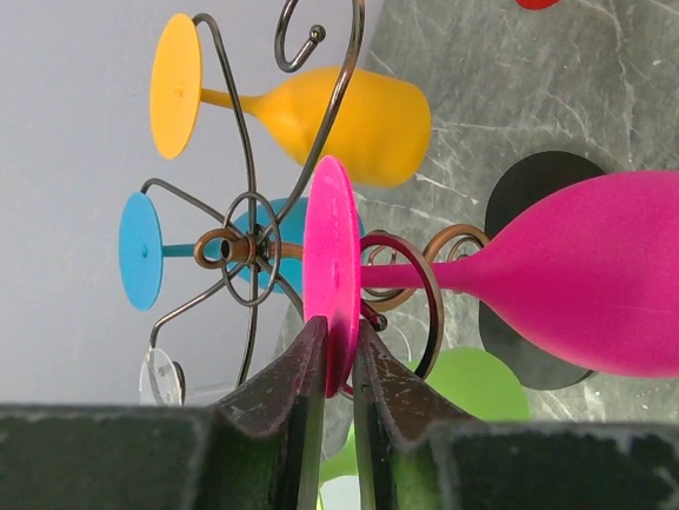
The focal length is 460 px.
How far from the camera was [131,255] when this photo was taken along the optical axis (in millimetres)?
309

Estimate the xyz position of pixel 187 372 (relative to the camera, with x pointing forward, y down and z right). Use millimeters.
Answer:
(691, 178, -229)

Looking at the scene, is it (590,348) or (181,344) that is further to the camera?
(181,344)

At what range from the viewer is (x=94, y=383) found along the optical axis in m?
0.605

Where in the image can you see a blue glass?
[141, 251]

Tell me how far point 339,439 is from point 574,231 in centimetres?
57.3

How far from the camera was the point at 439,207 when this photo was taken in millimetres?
533

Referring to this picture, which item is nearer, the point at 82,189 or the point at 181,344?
the point at 82,189

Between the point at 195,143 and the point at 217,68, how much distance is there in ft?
0.287

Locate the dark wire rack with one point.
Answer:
(251, 247)

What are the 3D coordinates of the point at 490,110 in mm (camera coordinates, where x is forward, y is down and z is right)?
(489, -153, 159)

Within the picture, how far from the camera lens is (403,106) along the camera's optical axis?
1.037 feet

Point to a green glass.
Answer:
(486, 383)

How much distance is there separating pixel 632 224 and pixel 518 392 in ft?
0.559

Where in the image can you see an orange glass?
(345,118)

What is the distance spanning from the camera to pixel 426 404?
0.076m

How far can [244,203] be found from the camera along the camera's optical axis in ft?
2.043

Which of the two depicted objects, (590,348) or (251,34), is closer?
(590,348)

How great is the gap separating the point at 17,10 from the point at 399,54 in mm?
403

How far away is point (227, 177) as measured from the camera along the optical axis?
59.5cm

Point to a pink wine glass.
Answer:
(627,277)

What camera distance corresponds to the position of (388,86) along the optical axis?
0.317 m
